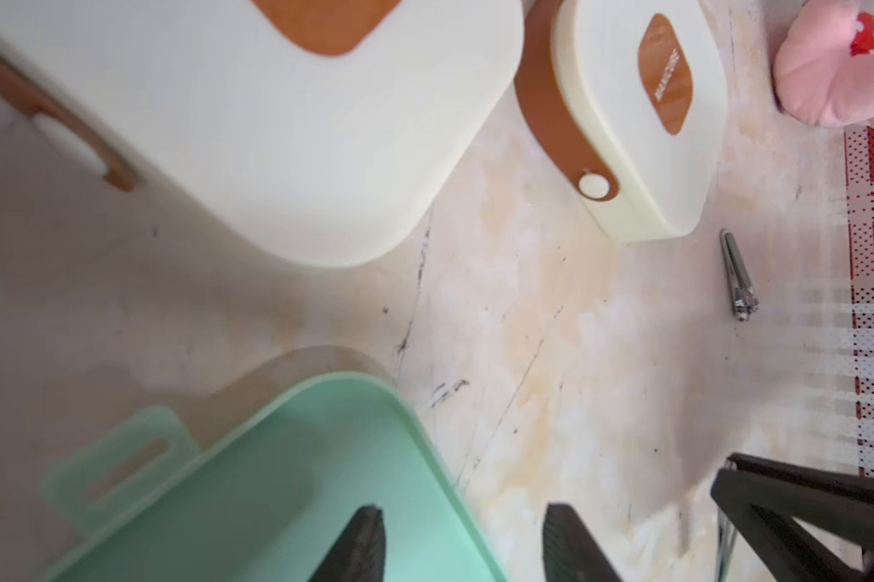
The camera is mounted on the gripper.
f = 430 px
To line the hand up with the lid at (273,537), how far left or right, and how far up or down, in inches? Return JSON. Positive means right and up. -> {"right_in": -1.7, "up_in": -0.1}
